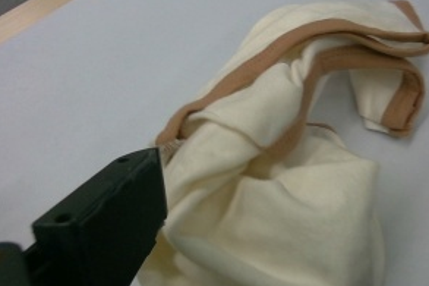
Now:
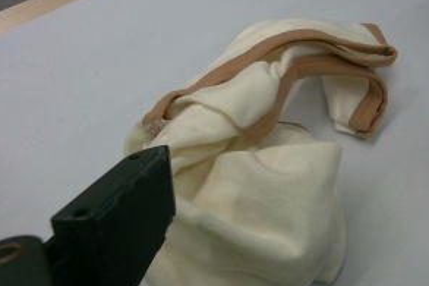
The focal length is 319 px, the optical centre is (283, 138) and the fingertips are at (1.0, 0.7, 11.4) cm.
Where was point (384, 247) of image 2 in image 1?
[426, 262]
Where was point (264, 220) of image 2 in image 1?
[296, 261]
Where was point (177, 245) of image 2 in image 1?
[202, 283]
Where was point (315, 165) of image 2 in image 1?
[350, 193]
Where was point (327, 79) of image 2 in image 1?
[355, 71]
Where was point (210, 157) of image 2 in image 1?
[230, 180]
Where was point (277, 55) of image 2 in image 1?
[298, 50]
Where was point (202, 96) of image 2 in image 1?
[217, 112]
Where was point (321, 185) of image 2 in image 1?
[359, 218]
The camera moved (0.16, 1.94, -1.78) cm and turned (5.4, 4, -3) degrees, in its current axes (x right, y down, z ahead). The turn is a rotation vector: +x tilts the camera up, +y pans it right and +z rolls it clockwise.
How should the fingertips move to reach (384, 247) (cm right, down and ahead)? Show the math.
In image 1: (426, 262)
Lens distortion: small
Without the rotation = (426, 262) rotated by (-5.4, -4, 3) degrees = (398, 301)
Disparity in y = 301 - 247 = 54 px
Pixels from centre = 301 - 138 = 163 px
Depth = (focal length * move down - pixels from centre * move ahead) / disparity = (319 * 1.94 - 163 * (-1.78)) / 54 = (618.86 - (-290.14)) / 54 = 909 / 54 = 16.8 cm
Right of the camera = (x - centre x) * depth / focal length = (384 - 283) * 16.8 / 319 = 5.3 cm
Down from the camera = (y - centre y) * depth / focal length = (247 - 138) * 16.8 / 319 = 5.7 cm
Offset = (right, down, depth) - fingertips = (5.3, 5.7, 16.8) - (1.0, 0.7, 11.4) = (4.3, 5.0, 5.4) cm
Between the fingers? no
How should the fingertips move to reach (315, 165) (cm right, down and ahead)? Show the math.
In image 1: (350, 193)
Lens distortion: small
Without the rotation = (350, 193) rotated by (-5.4, -4, 3) degrees = (324, 227)
Disparity in y = 227 - 165 = 62 px
Pixels from centre = 227 - 138 = 89 px
Depth = (focal length * move down - pixels from centre * move ahead) / disparity = (319 * 1.94 - 89 * (-1.78)) / 62 = (618.86 - (-158.42)) / 62 = 777.28 / 62 = 12.5 cm
Right of the camera = (x - centre x) * depth / focal length = (315 - 283) * 12.5 / 319 = 1.3 cm
Down from the camera = (y - centre y) * depth / focal length = (165 - 138) * 12.5 / 319 = 1.1 cm
Offset = (right, down, depth) - fingertips = (1.3, 1.1, 12.5) - (1.0, 0.7, 11.4) = (0.3, 0.4, 1.1) cm
Between the fingers? maybe
